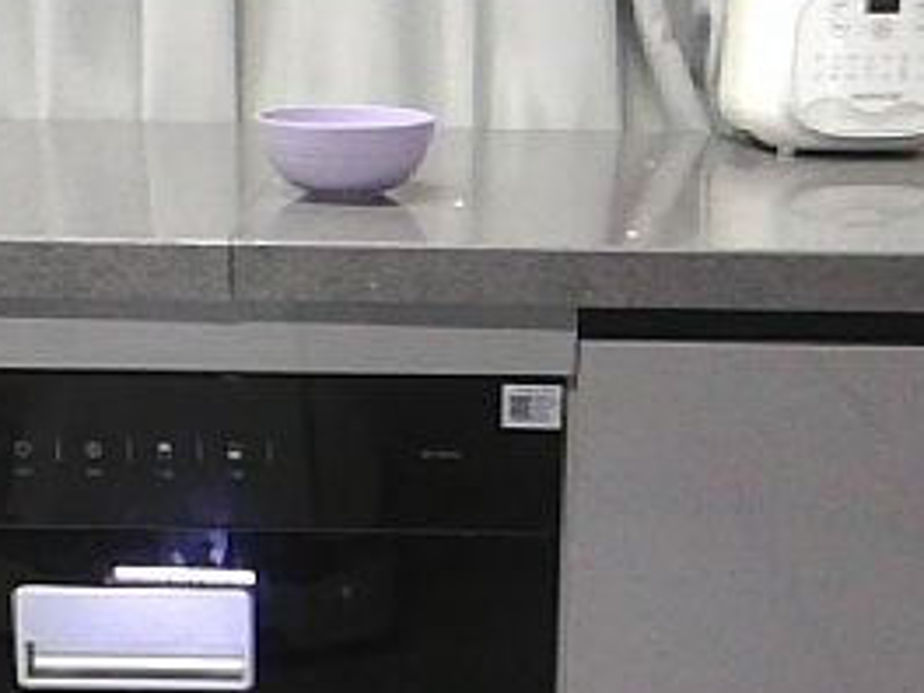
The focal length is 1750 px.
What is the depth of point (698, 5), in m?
1.742
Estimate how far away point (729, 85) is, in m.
1.621
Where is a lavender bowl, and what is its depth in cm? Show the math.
Position in the image: (330, 148)
Edges: (267, 150), (425, 150)
Apparent span = 425 − 267 = 158 px
True span ≈ 11.4 cm
Depth = focal length × true span ÷ apparent span = 1750 × 11.4 ÷ 158 = 126.3 cm
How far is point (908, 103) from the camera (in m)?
1.526
